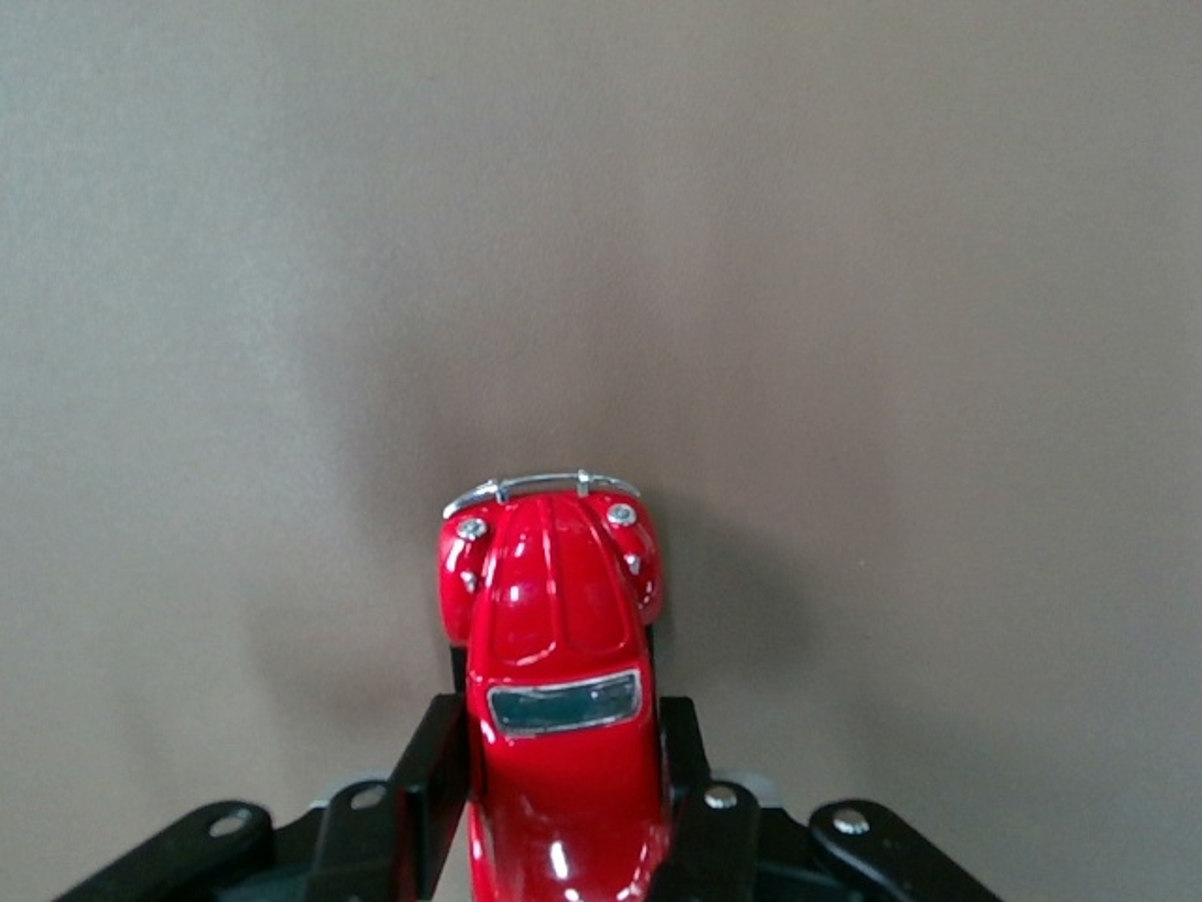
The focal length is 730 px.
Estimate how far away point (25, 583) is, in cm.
14.8
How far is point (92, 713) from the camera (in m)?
0.15
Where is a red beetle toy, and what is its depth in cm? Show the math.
Position in the image: (549, 559)
Edges: (467, 690), (653, 685)
Span in pixels = √((653 - 467)² + (690 - 685)²) = 186 px
Actual span ≈ 3.3 cm
Distance from the camera = focal length × actual span / span in pixels = 730 × 3.3 / 186 = 13.0 cm
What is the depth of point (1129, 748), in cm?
19.7
